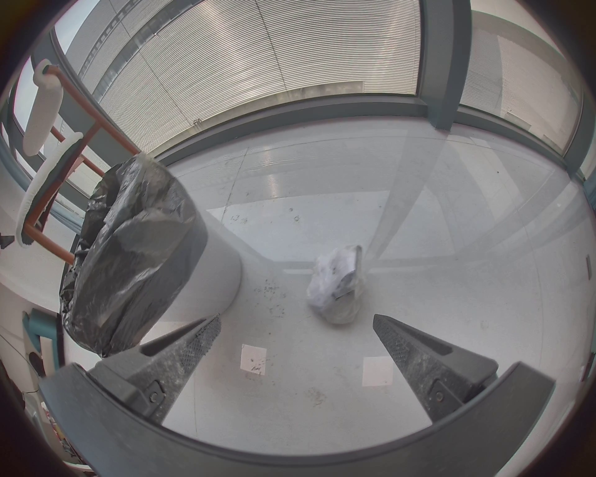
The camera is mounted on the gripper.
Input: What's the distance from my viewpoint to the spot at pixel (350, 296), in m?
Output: 0.176 m
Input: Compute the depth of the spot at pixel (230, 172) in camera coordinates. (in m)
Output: 0.454 m
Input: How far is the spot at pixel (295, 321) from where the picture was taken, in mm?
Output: 243 mm
